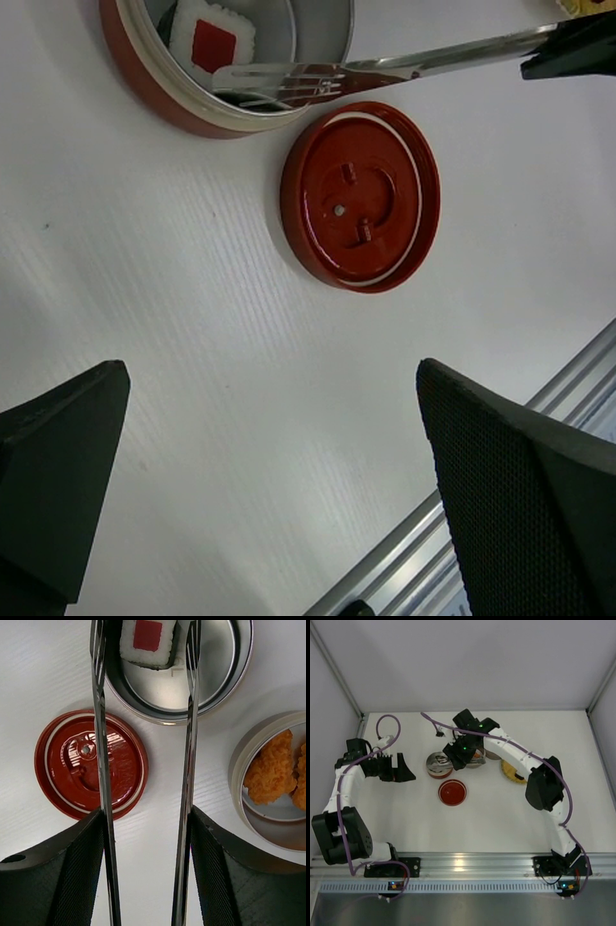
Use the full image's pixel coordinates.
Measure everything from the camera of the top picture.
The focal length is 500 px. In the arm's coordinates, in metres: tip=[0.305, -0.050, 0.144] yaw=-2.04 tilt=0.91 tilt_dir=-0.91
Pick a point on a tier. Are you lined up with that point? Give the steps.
Tier: pixel (136, 64)
Where the gripper would land, going straight down: (148, 329)
Offset right in the picture ≈ -0.013 m
Offset up in the picture ≈ 0.120 m
Picture right, in the arm's axes = (cos(yaw), sin(yaw)) = (cos(-2.04), sin(-2.04)) = (-0.452, -0.892)
Picture up, in the arm's axes = (-sin(yaw), cos(yaw)) = (0.892, -0.452)
Move = offset right × picture right + offset up × picture up = -0.013 × (-0.452, -0.892) + 0.120 × (0.892, -0.452) = (0.113, -0.043) m
New position = tip + move = (0.305, -0.050) + (0.113, -0.043) = (0.418, -0.093) m
Distance to move = √(0.113² + (-0.043)²) = 0.121 m
Lined up (within 0.02 m)? 0.121 ≥ 0.02, so no
